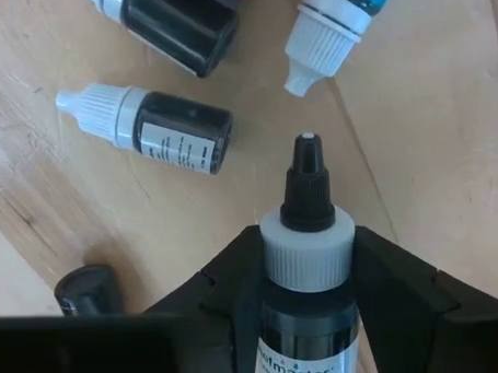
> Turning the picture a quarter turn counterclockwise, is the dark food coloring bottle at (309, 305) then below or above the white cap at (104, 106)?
above
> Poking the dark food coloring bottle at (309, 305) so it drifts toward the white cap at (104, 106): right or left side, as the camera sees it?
right
